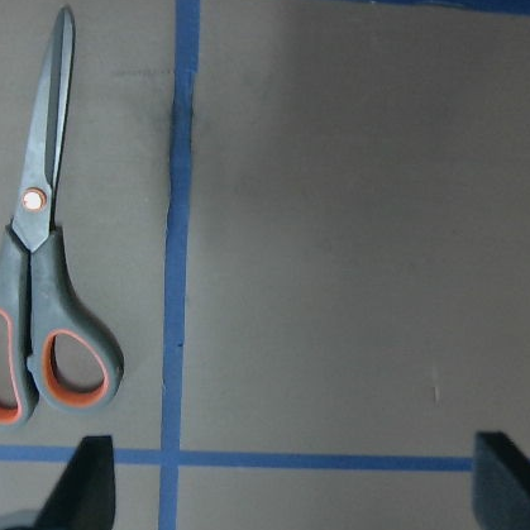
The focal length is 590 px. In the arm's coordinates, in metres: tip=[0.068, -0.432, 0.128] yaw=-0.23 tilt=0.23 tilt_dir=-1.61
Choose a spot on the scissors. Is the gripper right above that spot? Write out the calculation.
Scissors: pixel (28, 291)
Where the gripper would land: (257, 269)
Error right in the picture ~ -0.108 m
Error up in the picture ~ -0.007 m
Picture right, in the arm's axes = (cos(yaw), sin(yaw)) = (cos(-0.23), sin(-0.23)) = (0.974, -0.228)
Picture up, in the arm's axes = (-sin(yaw), cos(yaw)) = (0.228, 0.974)
Move = error right * picture right + error up * picture up = -0.108 * (0.974, -0.228) + (-0.007) * (0.228, 0.974) = (-0.107, 0.018) m
New position = tip + move = (0.068, -0.432) + (-0.107, 0.018) = (-0.039, -0.414) m
Distance to move = sqrt((-0.107)**2 + 0.018**2) = 0.109 m
Lined up (within 0.02 m)? 0.109 >= 0.02, so no
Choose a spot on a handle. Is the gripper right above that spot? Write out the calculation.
Handle: pixel (3, 297)
Where the gripper would land: (257, 269)
Error right in the picture ~ -0.120 m
Error up in the picture ~ -0.009 m
Picture right, in the arm's axes = (cos(yaw), sin(yaw)) = (cos(-0.23), sin(-0.23)) = (0.974, -0.228)
Picture up, in the arm's axes = (-sin(yaw), cos(yaw)) = (0.228, 0.974)
Move = error right * picture right + error up * picture up = -0.120 * (0.974, -0.228) + (-0.009) * (0.228, 0.974) = (-0.119, 0.019) m
New position = tip + move = (0.068, -0.432) + (-0.119, 0.019) = (-0.051, -0.413) m
Distance to move = sqrt((-0.119)**2 + 0.019**2) = 0.121 m
Lined up (within 0.02 m)? 0.121 >= 0.02, so no
